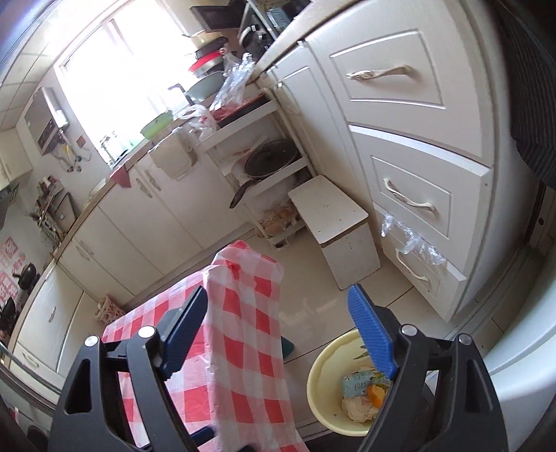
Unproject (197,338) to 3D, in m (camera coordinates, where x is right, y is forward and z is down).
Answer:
(-0.135, 0.311, 0.178)

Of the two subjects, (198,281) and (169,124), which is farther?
(169,124)

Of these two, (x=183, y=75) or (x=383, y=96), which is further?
(x=183, y=75)

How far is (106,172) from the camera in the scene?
4.155 feet

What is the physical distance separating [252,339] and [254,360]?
49 mm

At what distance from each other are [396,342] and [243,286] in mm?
473

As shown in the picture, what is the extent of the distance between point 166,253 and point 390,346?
4.489 feet

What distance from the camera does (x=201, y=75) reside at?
3.209 ft

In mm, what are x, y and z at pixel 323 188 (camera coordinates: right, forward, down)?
(172, 781, -167)

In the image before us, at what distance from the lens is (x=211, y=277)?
430 mm

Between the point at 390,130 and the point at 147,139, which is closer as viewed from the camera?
the point at 390,130

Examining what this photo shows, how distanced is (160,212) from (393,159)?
1134mm

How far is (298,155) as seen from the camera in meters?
0.893

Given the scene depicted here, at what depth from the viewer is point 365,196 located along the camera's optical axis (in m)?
0.573

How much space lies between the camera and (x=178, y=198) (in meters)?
1.052

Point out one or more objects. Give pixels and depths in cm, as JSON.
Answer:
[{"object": "bin", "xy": [325, 389], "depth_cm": 33.7}, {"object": "white stool", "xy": [333, 212], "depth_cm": 65.7}]

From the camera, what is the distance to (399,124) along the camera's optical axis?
259 millimetres

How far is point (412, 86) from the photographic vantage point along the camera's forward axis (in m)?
0.180
